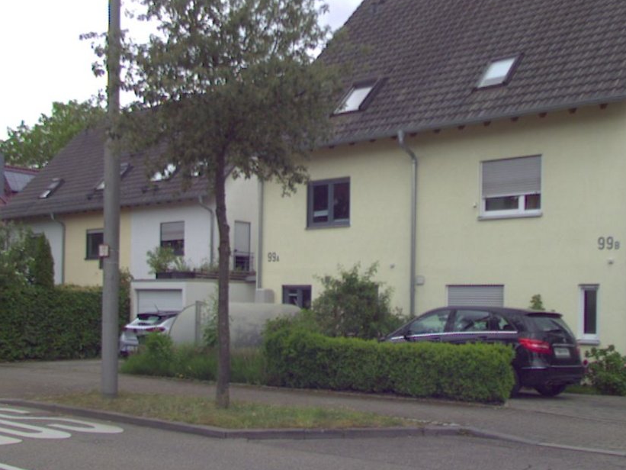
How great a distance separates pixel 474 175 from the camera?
1749cm

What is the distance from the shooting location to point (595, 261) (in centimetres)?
1569

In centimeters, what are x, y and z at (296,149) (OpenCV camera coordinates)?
(-26, -125, 1168)

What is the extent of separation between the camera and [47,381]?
55.4 feet

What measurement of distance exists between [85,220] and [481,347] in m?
24.6

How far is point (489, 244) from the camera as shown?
56.2ft

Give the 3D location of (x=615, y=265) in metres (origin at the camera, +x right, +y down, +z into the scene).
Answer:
(6.02, 0.61, 15.44)

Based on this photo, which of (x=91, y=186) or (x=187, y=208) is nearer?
(x=187, y=208)

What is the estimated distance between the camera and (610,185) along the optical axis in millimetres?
15659

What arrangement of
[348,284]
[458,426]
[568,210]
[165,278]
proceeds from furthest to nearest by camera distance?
1. [165,278]
2. [348,284]
3. [568,210]
4. [458,426]

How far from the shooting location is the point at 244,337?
53.3 ft

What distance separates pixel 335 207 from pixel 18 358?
1037 cm

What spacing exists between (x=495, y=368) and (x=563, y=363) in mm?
1617

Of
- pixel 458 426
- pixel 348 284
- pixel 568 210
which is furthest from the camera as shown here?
pixel 348 284

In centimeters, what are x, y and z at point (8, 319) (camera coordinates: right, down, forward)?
(-859, 231, 2098)

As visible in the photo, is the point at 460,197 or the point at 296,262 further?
the point at 296,262

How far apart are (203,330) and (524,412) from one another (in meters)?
7.02

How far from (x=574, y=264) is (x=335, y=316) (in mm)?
5073

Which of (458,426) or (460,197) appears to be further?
(460,197)

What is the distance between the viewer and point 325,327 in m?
15.2

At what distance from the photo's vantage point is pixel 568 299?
52.3 feet

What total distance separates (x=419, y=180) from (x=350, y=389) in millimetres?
6826

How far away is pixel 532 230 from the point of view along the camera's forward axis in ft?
54.3
